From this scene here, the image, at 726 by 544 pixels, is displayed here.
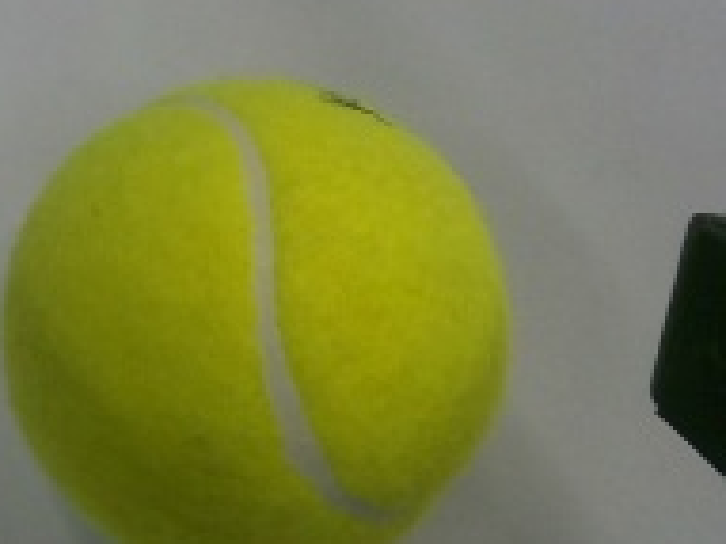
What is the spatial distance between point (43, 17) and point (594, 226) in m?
0.11

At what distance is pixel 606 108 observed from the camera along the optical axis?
167 mm

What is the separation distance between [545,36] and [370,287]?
9.8cm

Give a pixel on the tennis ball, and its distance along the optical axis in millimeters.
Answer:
(256, 329), 86 millimeters

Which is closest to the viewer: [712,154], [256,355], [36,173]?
[256,355]

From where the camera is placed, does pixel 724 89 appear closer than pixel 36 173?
No

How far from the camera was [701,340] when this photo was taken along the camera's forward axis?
0.09 metres

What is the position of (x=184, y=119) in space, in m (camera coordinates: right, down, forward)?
(-0.021, -0.018, 0.095)

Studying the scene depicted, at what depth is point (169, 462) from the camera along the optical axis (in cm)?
8.9

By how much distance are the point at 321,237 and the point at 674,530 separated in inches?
3.81

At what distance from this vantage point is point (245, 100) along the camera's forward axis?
0.10 metres

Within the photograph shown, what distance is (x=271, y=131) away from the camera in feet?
0.31

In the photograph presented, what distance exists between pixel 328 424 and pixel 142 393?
2.0cm

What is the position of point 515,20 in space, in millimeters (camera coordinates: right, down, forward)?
(28, -49, 169)

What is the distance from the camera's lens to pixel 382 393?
0.09 meters

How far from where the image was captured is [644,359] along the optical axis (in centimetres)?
15.8

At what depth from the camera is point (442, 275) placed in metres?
0.10

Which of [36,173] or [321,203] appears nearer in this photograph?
[321,203]
